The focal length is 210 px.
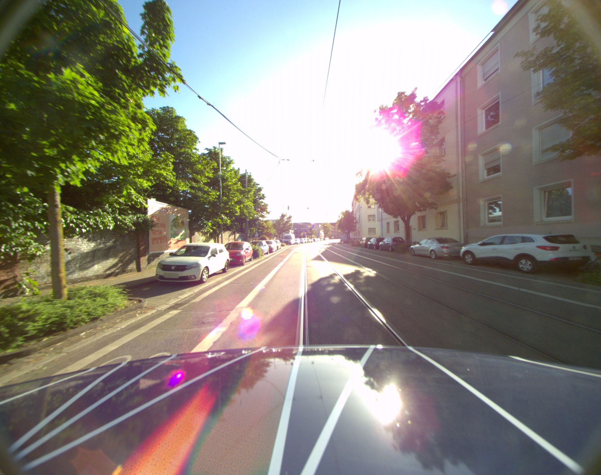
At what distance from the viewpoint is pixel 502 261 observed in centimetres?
917

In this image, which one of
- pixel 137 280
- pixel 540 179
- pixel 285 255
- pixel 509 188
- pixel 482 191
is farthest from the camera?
pixel 285 255

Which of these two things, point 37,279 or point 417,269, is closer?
point 37,279

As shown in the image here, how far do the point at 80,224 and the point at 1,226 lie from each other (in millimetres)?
1855

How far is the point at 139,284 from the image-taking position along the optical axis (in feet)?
25.9

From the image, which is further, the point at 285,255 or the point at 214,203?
the point at 285,255

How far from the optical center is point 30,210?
589 centimetres

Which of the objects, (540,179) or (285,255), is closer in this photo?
(540,179)

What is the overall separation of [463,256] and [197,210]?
56.8 ft

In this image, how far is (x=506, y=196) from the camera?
12.7 meters

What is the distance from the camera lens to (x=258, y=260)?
17.1 meters

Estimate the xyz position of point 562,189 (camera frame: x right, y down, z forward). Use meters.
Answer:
(12.43, -2.39, 10.06)

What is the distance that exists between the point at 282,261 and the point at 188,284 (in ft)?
29.2

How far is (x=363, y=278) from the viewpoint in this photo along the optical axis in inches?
337

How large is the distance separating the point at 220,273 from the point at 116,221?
4.85m

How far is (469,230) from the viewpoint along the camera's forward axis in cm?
1572

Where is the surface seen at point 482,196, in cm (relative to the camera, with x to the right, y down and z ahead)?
(1238, -297, 1446)

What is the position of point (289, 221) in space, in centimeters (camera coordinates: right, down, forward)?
(-253, -384, 4332)

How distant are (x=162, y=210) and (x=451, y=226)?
20836 millimetres

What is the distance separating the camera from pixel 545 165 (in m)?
10.6

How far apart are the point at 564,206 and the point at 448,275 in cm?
753

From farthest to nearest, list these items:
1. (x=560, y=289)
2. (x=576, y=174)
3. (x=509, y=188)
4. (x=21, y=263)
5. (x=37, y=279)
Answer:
(x=509, y=188), (x=576, y=174), (x=560, y=289), (x=37, y=279), (x=21, y=263)

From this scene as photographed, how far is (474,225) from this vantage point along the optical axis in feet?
50.3
